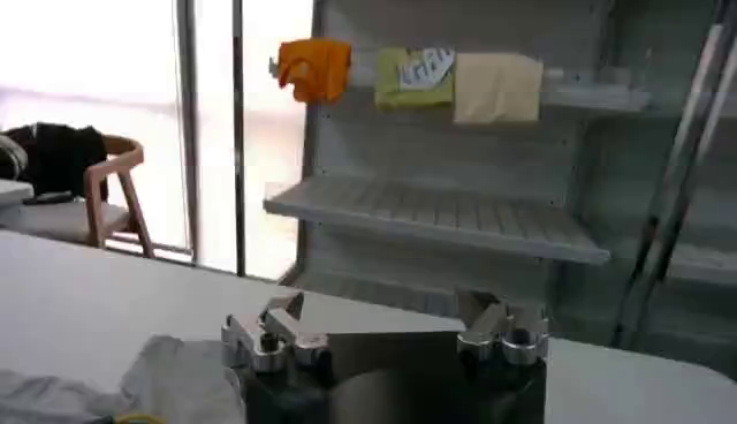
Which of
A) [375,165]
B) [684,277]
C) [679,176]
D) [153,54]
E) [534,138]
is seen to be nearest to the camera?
[679,176]

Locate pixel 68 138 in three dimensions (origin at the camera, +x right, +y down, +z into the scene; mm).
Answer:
(-1300, -343, 1609)

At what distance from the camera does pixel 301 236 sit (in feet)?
4.777

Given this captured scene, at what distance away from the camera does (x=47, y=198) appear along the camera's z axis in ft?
5.318

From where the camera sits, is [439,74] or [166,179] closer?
[439,74]

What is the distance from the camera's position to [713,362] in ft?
4.083

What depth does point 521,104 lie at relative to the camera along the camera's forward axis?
86.4 centimetres

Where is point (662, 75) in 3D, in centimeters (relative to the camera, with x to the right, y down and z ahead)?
(78.6, -39.0, 102.4)

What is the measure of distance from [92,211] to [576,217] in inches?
63.66

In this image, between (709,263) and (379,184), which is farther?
(379,184)

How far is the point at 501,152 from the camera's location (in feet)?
4.090

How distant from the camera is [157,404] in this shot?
0.982ft

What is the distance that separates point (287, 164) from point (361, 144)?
0.445m

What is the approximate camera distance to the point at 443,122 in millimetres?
1258

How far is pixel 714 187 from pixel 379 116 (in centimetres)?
104.5

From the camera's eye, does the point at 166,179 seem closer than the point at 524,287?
No

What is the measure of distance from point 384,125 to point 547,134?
527mm

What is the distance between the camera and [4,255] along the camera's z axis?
1.691 ft

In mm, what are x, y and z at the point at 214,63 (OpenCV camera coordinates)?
(-685, -671, 1639)

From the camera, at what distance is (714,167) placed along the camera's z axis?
1.110 meters

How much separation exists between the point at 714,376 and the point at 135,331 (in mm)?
604

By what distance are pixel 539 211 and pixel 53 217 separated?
1.812 meters

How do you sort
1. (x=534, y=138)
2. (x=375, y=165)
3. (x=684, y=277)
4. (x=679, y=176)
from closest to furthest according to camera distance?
1. (x=679, y=176)
2. (x=684, y=277)
3. (x=534, y=138)
4. (x=375, y=165)
